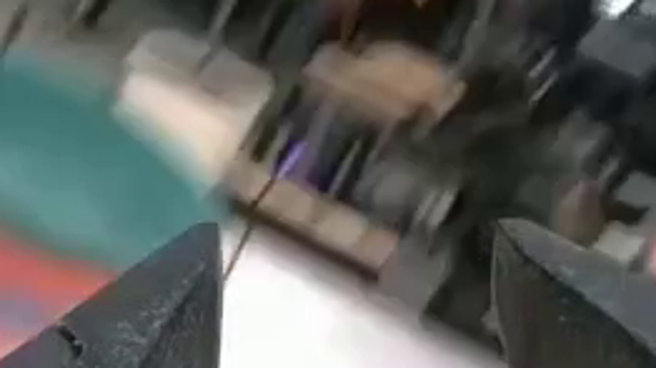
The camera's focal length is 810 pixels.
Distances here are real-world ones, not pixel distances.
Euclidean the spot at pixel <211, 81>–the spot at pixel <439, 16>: 10.2 ft
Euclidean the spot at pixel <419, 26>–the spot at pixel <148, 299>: 12.3 ft
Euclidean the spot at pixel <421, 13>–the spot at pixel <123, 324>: 12.3 ft
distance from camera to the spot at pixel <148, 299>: 0.3 ft
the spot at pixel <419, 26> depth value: 12.2 ft
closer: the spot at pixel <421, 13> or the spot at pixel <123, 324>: the spot at pixel <123, 324>
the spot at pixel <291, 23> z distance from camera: 12.6 ft
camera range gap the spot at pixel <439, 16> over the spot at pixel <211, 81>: 9.7 ft
